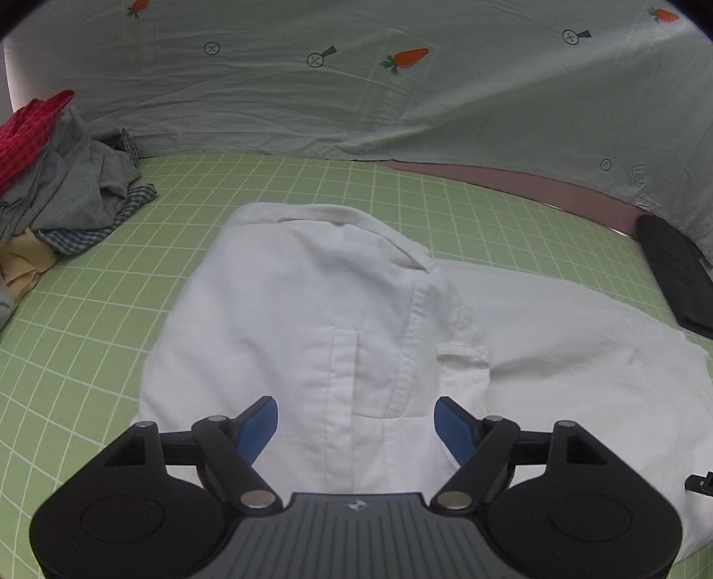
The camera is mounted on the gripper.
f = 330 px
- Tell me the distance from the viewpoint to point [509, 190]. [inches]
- 20.2 inches.
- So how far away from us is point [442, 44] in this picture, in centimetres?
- 34.4 centimetres.
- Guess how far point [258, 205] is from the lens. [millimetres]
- 263 millimetres.
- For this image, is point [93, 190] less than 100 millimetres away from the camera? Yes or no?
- No.
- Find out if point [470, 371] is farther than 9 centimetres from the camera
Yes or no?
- Yes.
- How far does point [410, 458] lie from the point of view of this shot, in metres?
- 0.201 metres.
